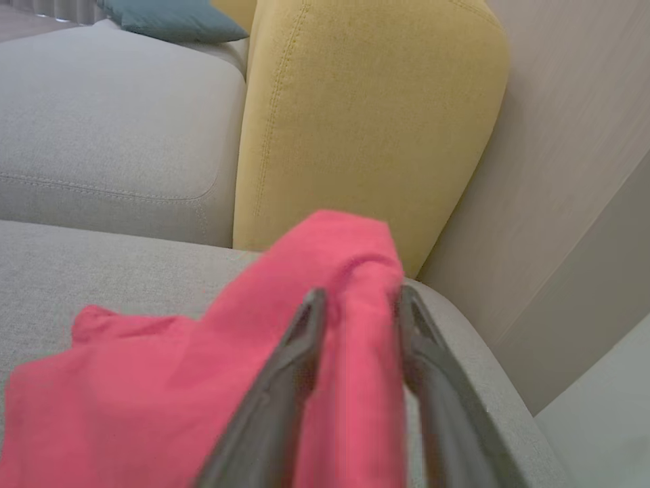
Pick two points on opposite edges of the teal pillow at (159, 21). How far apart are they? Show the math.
Physical size ≈ 43.2 cm
Edges: (114, 21), (234, 21)
Apparent size = 234 - 114 = 120 px
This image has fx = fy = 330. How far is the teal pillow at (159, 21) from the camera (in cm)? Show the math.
Depth = focal length · physical size / apparent size = 330 · 43.2 / 120 = 118.8 cm
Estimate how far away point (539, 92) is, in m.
0.404
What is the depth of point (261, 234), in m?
0.458
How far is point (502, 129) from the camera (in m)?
0.450
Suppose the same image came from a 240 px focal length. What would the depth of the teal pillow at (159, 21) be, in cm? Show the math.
Depth = focal length · physical size / apparent size = 240 · 43.2 / 120 = 86.4 cm
